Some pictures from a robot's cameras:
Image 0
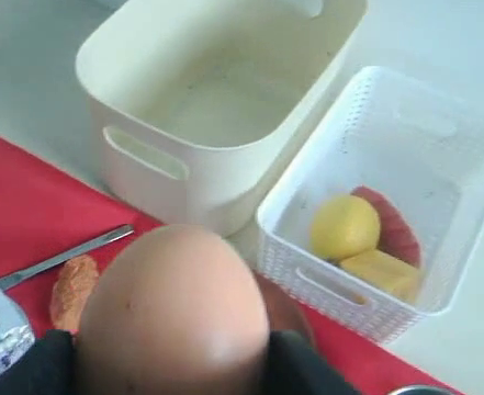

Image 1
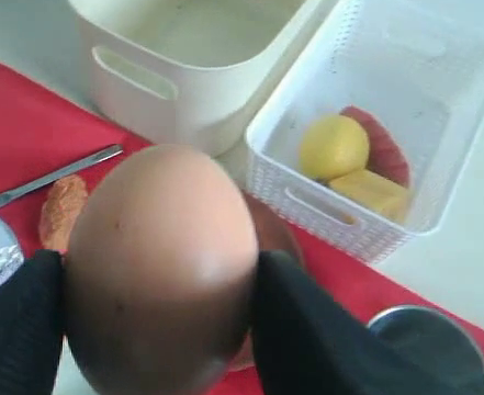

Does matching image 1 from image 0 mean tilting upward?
no
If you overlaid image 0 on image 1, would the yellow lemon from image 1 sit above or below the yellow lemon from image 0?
above
